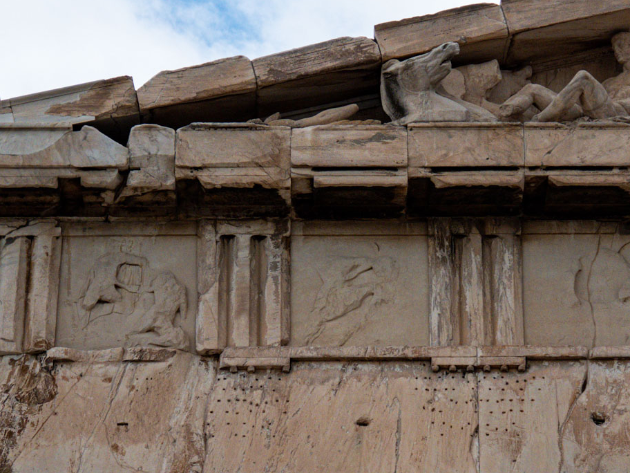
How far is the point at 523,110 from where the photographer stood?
15073mm

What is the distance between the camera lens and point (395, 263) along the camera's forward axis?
48.4ft

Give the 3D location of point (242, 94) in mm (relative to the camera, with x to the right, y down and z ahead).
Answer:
(-500, -985, 15049)

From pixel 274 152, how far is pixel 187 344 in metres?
1.42

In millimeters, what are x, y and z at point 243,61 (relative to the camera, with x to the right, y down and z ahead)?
(-495, -1215, 15061)

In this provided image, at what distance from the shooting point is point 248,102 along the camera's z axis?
15156mm

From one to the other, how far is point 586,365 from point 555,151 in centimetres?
146

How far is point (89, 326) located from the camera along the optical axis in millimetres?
14593

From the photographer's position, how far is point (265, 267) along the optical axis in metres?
14.7

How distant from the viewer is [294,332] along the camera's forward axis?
14.5m

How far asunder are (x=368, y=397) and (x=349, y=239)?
1.26m

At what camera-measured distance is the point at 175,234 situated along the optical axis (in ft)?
48.9

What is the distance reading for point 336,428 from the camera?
14.1 meters

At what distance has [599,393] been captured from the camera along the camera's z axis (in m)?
14.2

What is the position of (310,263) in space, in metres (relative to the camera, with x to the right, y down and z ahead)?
(-0.03, 0.18, 14.78)

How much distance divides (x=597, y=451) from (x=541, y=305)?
3.76ft

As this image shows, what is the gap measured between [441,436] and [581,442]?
3.00ft

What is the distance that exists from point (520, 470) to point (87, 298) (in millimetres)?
3155
